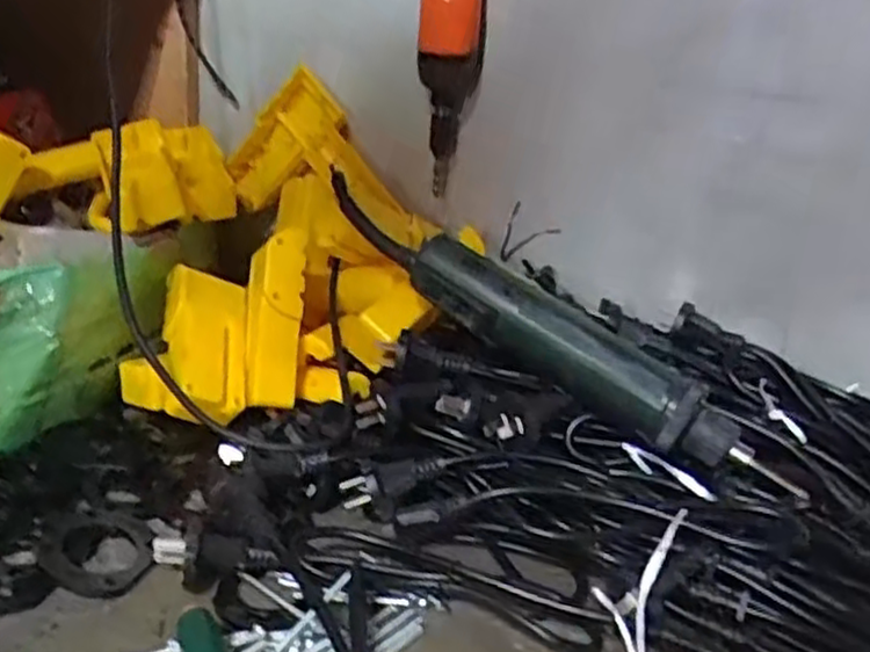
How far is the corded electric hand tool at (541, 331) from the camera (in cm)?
49.8
